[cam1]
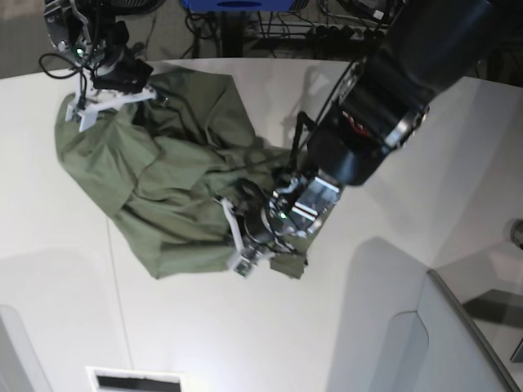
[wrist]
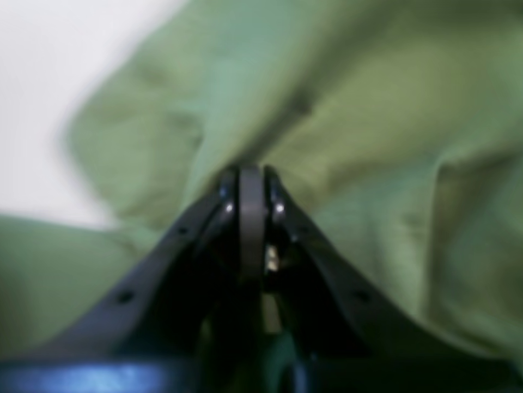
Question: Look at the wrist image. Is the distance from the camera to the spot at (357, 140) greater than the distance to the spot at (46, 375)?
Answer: yep

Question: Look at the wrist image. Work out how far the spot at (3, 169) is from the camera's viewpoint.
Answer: 0.117 metres

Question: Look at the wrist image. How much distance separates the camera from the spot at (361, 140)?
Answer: 0.131 metres

